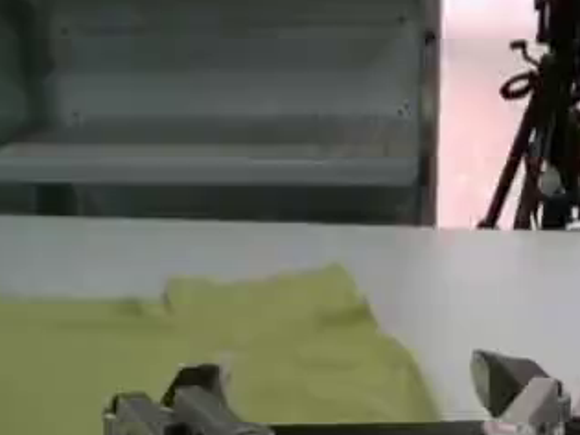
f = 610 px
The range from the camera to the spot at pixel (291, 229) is 60.9 centimeters.
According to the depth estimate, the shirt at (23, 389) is 38.3 centimeters from the camera.
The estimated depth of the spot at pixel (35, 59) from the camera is 149.3 centimeters.
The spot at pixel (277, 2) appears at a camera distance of 134.2 centimeters.
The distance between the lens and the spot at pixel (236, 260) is 54.8 centimeters.
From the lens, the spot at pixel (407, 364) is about 37.0 centimeters away.
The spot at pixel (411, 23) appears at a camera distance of 129.1 centimeters.
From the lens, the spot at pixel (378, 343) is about 39.4 centimeters away.
